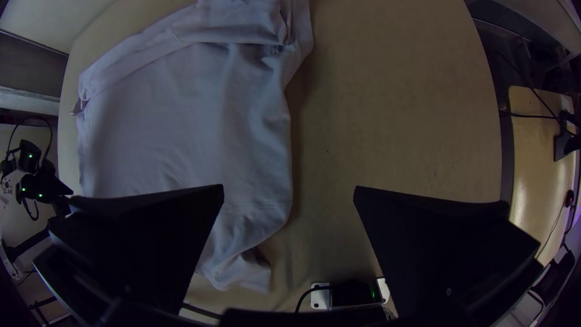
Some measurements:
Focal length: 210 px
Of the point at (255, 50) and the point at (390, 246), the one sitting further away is the point at (255, 50).
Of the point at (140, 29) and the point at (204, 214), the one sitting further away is the point at (140, 29).
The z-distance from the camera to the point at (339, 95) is 24.1 cm.
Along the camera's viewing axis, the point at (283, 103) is 24.1 cm out.
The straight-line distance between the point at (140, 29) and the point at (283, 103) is 36.3 cm.
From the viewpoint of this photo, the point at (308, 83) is 24.8 cm away.
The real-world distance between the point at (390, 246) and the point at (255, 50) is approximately 25.5 cm.
